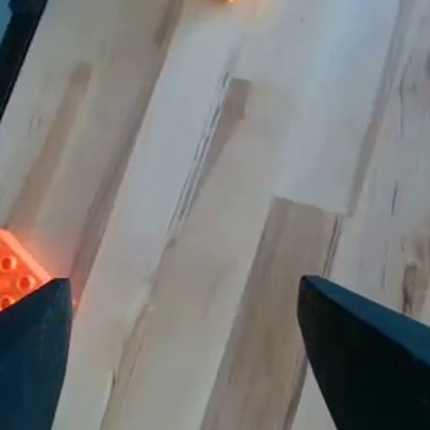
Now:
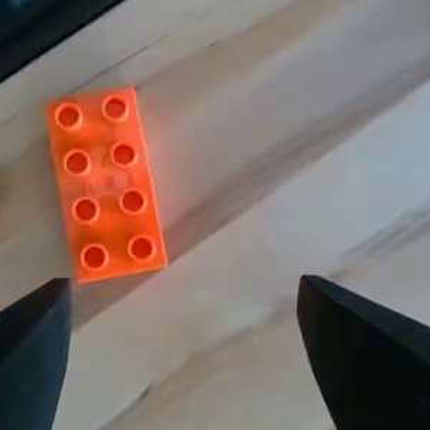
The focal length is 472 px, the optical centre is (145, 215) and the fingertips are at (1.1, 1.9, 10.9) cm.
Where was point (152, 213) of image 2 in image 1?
[39, 280]
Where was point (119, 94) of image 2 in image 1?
out of view
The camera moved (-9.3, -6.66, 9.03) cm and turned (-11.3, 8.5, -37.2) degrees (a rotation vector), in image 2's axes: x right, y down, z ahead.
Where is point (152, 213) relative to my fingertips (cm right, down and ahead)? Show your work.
In image 1: (39, 280)
Lens distortion: small
Without the rotation = (39, 280) rotated by (11.3, -8.5, 37.2) degrees = (-23, 89)
Parallax in x = -23 - 152 = -175 px
Pixels from centre = -23 - 145 = -168 px
Depth = (focal length * move right - pixels from centre * move ahead) / parallax = (472 * (-9.3) - (-168) * 9.03) / (-175) = (-4389.6 - (-1517.04)) / (-175) = -2872.56 / (-175) = 16.4 cm
Right of the camera = (x - centre x) * depth / focal length = (152 - 145) * 16.4 / 472 = 0.2 cm
Down from the camera = (y - centre y) * depth / focal length = (213 - 215) * 16.4 / 472 = -0.1 cm
From the fingertips = (right, down, depth) - fingertips = (0.2, -0.1, 16.4) - (1.1, 1.9, 10.9) = (-0.9, -2.0, 5.5) cm
Would the fingertips close on that exact spot? no
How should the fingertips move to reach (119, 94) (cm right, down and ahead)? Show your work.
In image 1: out of view, so can't triangulate
Estimated depth ~ 16.4 cm
Right of the camera = (x - centre x) * depth / focal length = (119 - 145) * 16.4 / 472 = -0.9 cm
Down from the camera = (y - centre y) * depth / focal length = (94 - 215) * 16.4 / 472 = -4.2 cm
From the fingertips = (right, down, depth) - fingertips = (-0.9, -4.2, 16.4) - (1.1, 1.9, 10.9) = (-2.0, -6.1, 5.5) cm
Would the fingertips close on that exact spot? no
